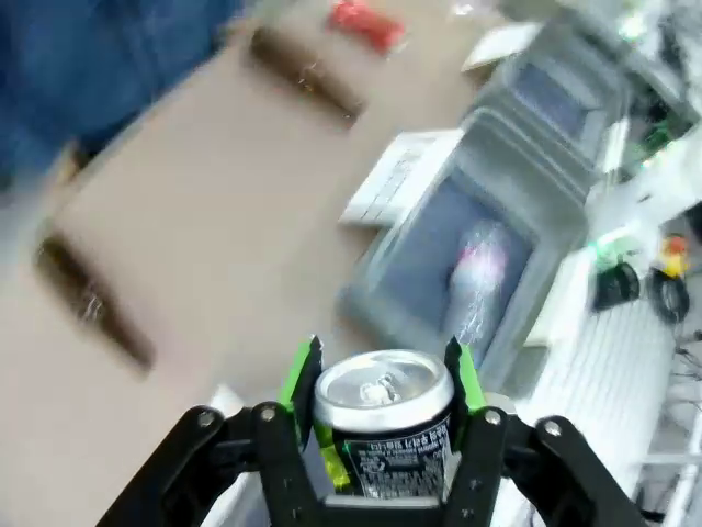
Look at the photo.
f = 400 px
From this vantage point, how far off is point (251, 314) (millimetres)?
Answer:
409 mm
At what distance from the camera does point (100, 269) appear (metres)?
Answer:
0.387 m
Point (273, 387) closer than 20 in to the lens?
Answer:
Yes
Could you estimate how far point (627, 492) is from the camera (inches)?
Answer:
19.2 in
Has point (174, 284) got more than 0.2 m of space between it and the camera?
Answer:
Yes
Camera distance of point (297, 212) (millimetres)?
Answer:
451 mm
